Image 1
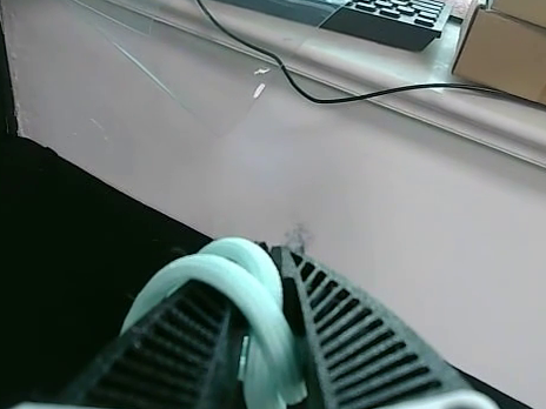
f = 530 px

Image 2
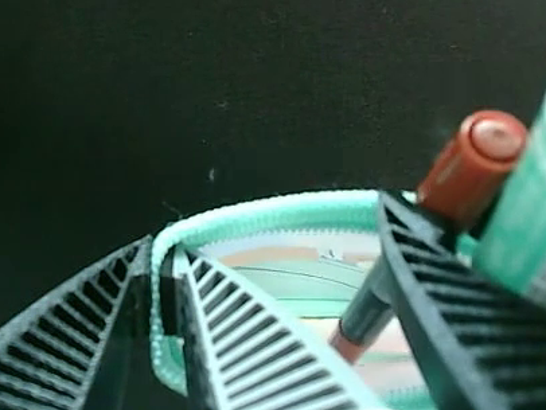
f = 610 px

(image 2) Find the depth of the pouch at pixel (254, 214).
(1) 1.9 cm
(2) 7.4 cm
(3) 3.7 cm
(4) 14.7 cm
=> 4
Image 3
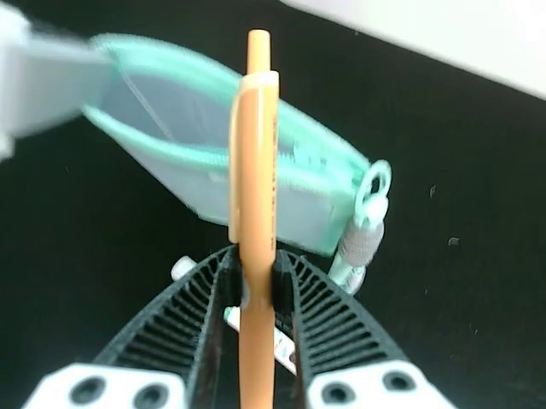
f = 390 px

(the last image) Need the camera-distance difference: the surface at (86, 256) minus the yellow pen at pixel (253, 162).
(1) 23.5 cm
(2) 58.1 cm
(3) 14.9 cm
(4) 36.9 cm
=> 1
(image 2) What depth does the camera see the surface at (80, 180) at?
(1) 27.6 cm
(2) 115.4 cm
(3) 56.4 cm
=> 1
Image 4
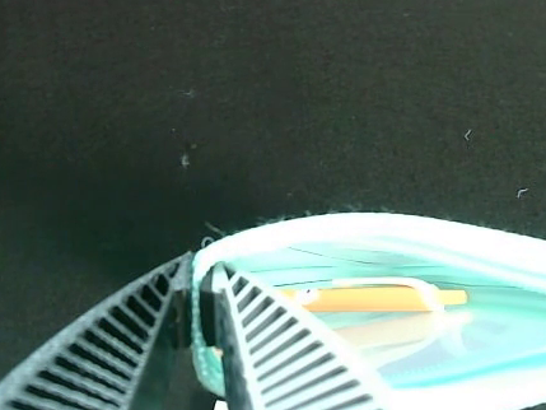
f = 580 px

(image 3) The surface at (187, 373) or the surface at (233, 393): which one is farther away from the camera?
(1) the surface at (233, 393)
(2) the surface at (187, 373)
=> 1
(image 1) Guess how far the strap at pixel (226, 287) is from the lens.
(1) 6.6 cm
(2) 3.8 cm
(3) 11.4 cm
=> 3
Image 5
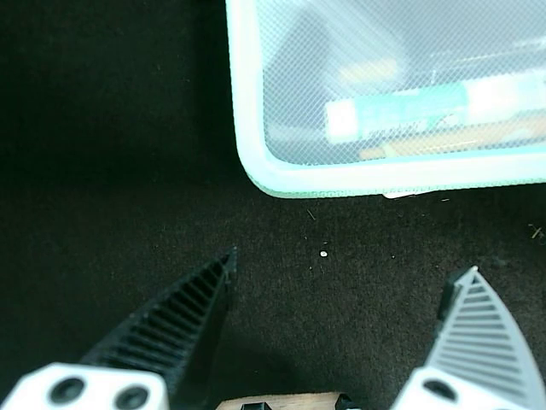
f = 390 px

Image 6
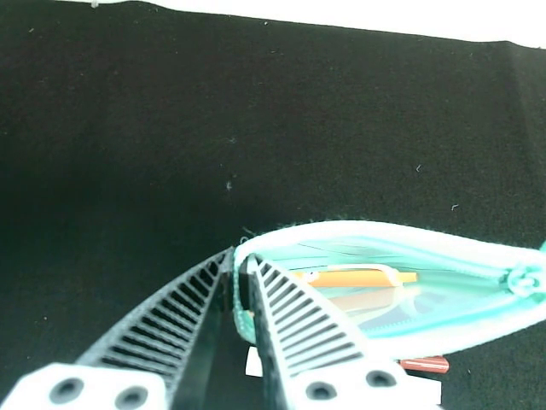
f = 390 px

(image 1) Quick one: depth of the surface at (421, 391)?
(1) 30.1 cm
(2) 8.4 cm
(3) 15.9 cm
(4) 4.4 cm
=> 2
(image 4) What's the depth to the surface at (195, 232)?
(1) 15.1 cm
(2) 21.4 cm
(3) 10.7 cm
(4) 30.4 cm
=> 4
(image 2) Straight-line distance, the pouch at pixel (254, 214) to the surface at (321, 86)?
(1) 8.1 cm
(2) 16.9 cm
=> 2
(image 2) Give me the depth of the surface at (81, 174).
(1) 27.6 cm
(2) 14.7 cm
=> 1
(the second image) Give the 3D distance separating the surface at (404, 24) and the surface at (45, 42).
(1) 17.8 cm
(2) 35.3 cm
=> 1
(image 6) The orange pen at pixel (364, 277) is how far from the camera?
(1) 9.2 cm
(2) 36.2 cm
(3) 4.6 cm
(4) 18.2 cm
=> 4
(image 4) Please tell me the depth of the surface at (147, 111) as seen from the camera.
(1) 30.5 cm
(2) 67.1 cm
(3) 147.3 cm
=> 1
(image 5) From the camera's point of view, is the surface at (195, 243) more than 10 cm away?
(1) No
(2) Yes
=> 2
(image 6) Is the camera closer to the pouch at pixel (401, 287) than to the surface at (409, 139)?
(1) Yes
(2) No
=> 1
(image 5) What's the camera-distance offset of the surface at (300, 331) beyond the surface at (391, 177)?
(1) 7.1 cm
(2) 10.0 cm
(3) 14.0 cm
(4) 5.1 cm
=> 4
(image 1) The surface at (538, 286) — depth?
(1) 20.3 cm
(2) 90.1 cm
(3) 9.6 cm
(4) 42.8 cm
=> 4
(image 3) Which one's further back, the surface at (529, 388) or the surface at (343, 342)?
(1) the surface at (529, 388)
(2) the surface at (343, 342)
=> 1
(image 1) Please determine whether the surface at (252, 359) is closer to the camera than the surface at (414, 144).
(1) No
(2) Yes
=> 2
